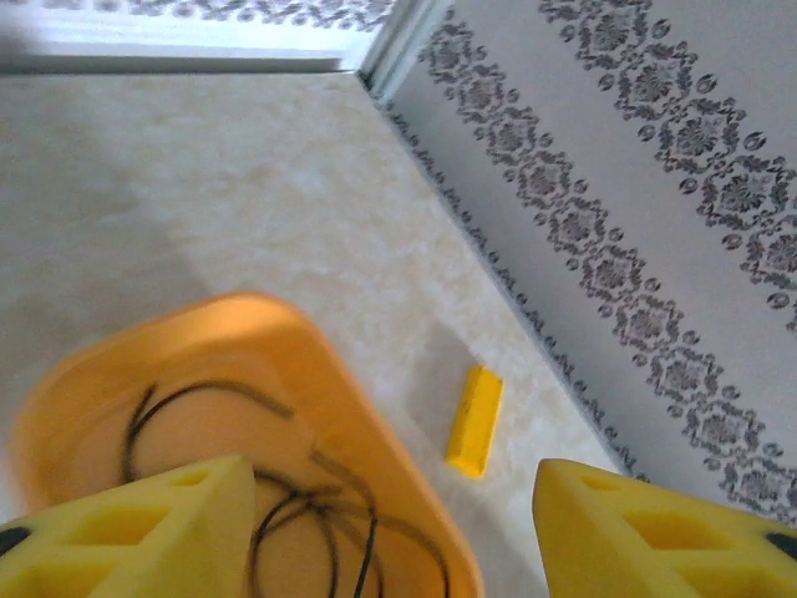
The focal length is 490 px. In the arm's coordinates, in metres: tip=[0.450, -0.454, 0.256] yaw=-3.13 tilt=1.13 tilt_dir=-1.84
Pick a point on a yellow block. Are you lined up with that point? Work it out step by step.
Yellow block: at (475, 420)
Going straight down, the gripper lands at: (169, 576)
Error right in the image ≈ 0.200 m
Error up in the image ≈ 0.120 m
Image right, in the arm's axes = (cos(yaw), sin(yaw)) = (cos(-3.13), sin(-3.13)) = (-1.000, -0.012)
Image up, in the arm's axes = (-sin(yaw), cos(yaw)) = (0.012, -1.000)
Move = error right * image right + error up * image up = 0.200 * (-1.000, -0.012) + 0.120 * (0.012, -1.000) = (-0.199, -0.122) m
New position = tip + move = (0.450, -0.454) + (-0.199, -0.122) = (0.251, -0.576) m
Length of the move = sqrt((-0.199)^2 + (-0.122)^2) = 0.233 m
Lined up (within 0.02 m)? 0.233 >= 0.02, so no
